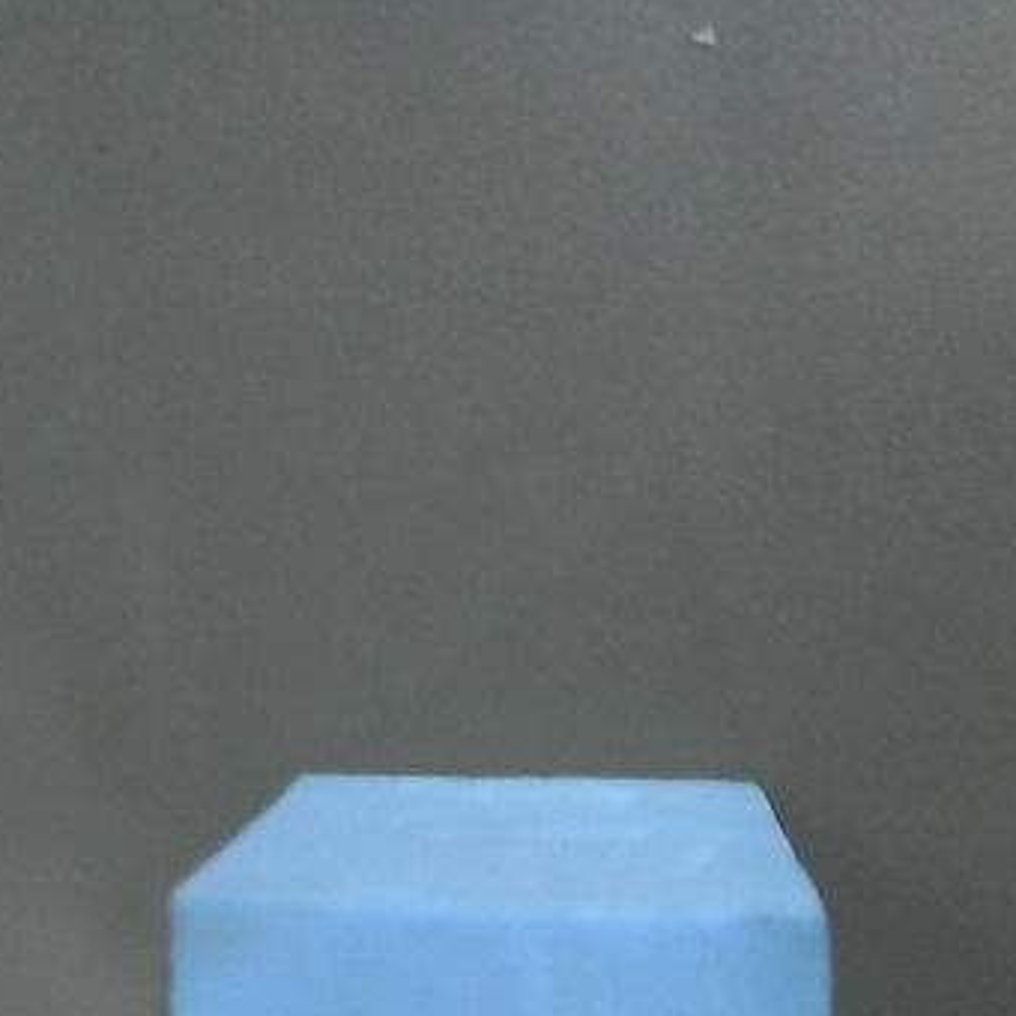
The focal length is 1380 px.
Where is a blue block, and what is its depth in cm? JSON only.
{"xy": [407, 948], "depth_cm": 12.7}
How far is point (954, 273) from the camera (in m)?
0.185
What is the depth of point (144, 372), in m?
0.197
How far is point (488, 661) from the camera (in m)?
0.189
